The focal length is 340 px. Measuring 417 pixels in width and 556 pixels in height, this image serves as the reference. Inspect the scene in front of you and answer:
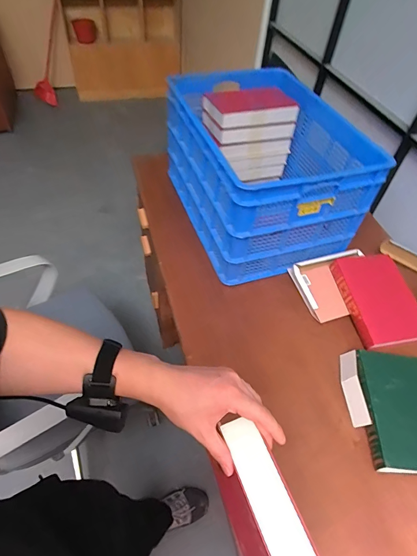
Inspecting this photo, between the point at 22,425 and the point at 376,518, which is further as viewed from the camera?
the point at 22,425

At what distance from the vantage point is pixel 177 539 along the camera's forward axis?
134.8cm

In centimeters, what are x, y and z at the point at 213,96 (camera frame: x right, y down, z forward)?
(1.9, -62.0, 116.6)

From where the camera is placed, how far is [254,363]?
960mm

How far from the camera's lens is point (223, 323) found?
3.367 ft

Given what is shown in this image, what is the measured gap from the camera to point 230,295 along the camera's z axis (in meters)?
1.052

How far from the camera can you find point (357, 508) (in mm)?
705

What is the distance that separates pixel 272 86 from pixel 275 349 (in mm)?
872

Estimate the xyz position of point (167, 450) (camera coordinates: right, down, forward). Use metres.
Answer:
(-0.186, 0.777, 1.540)

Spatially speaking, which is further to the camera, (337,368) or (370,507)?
(337,368)

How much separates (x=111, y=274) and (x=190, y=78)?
1654 mm

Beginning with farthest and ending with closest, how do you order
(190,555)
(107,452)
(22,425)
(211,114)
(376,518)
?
(107,452) > (190,555) > (211,114) > (22,425) > (376,518)

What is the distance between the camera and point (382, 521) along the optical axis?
2.265 ft

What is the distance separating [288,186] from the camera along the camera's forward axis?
803mm

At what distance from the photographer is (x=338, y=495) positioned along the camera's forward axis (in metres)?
0.722

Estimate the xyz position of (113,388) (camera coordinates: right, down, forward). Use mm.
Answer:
(-112, 130, 404)

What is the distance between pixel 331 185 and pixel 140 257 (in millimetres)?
1852

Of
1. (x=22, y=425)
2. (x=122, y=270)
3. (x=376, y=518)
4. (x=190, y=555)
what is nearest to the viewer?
(x=376, y=518)

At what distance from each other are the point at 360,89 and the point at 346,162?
78.6cm

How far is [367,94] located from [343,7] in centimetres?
36.7

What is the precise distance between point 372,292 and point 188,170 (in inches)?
28.88

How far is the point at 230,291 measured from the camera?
1056 mm
